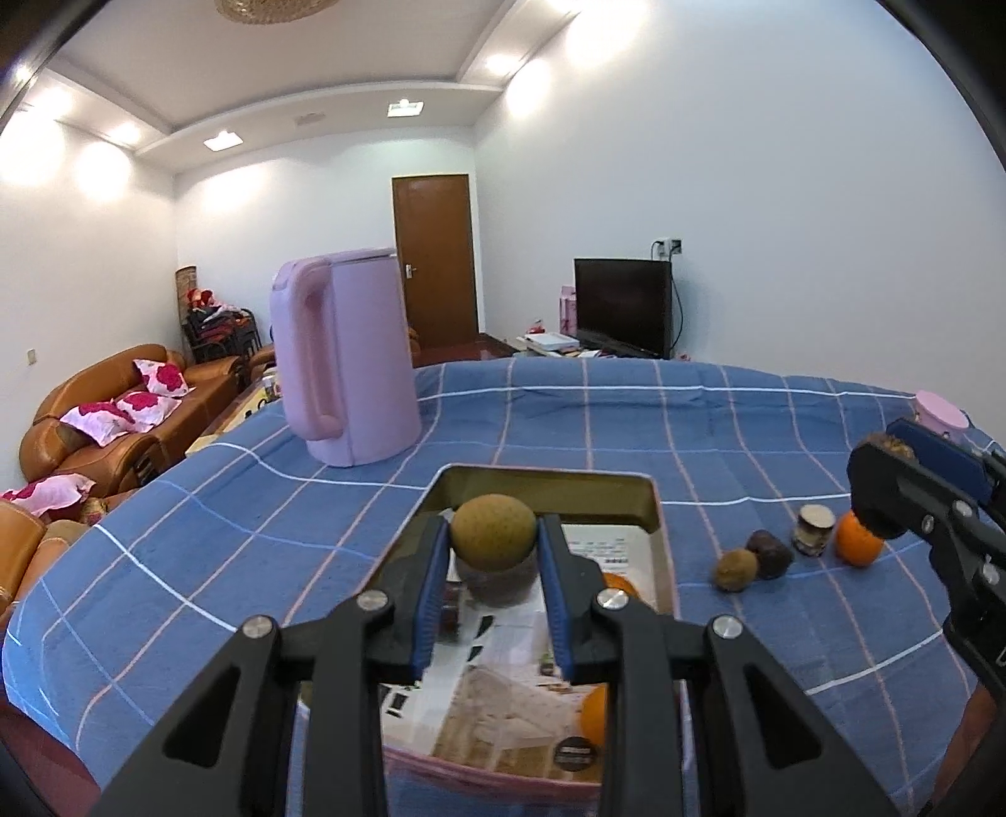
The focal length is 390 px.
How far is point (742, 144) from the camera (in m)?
0.906
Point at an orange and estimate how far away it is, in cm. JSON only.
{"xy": [595, 704], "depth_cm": 12.0}
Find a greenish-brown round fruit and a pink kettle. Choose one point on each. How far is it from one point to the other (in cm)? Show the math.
Greenish-brown round fruit: pixel (494, 528), depth ≈ 10.9 cm
Pink kettle: pixel (340, 330), depth ≈ 32.1 cm
Offset in the image plane ≈ 18.2 cm
Depth offset = 32.1 − 10.9 = 21.2 cm
Straight-line distance = √(offset in the image plane² + depth offset²) = √(18.2² + 21.2²) = 27.9 cm
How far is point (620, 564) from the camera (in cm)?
22.7
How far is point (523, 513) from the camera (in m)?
0.115
